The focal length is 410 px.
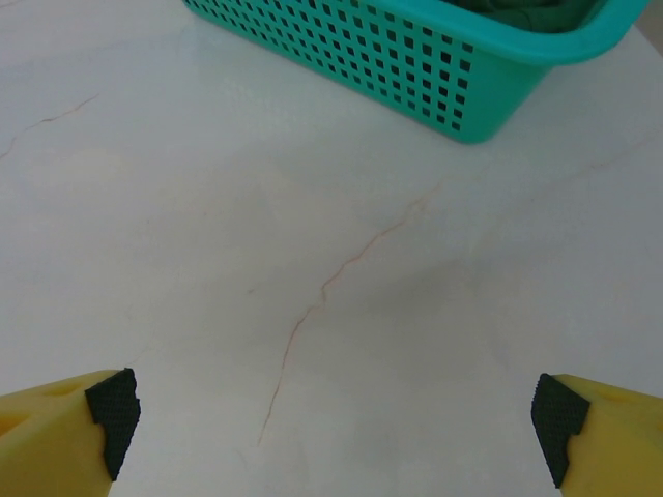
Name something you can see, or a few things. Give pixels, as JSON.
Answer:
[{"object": "teal mesh basket", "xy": [435, 62]}]

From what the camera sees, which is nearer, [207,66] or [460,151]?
[460,151]

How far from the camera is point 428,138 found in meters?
0.269

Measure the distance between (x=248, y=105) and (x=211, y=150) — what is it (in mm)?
46

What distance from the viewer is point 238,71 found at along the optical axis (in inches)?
12.29

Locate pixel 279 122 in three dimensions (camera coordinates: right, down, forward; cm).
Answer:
(-3.5, -8.9, 28.6)

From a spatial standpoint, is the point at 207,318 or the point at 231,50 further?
the point at 231,50

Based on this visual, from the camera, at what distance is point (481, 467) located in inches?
7.28

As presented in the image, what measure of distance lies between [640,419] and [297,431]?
0.521 feet

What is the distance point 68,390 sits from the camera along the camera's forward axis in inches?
3.16

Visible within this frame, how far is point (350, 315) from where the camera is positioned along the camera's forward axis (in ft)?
0.726

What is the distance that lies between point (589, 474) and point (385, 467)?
130 mm

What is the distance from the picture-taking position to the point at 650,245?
0.734 feet

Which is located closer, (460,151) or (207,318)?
(207,318)

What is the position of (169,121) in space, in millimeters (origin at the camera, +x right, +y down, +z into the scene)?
(-117, -93, 296)

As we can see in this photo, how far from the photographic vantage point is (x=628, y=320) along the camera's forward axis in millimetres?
207

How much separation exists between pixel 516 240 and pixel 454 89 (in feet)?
0.299

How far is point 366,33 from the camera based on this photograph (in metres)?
0.218
